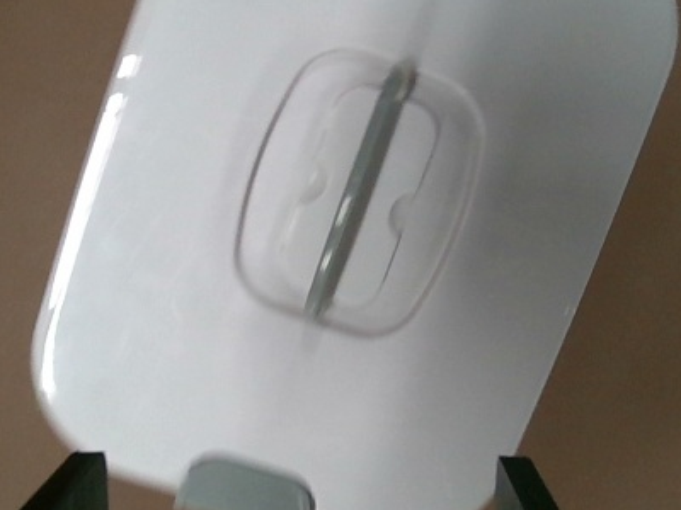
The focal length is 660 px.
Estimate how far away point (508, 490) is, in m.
0.137
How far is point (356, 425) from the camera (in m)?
0.310
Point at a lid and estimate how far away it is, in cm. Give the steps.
Pixel: (205, 232)
Edges: (108, 89), (594, 261)
Size in the image = sqrt((594 - 108)^2 + (261 - 89)^2) = 516 px
Actual size ≈ 23.7 cm
Depth = focal length * actual size / size in the image = 660 * 23.7 / 516 = 30.3 cm
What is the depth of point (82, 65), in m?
0.397
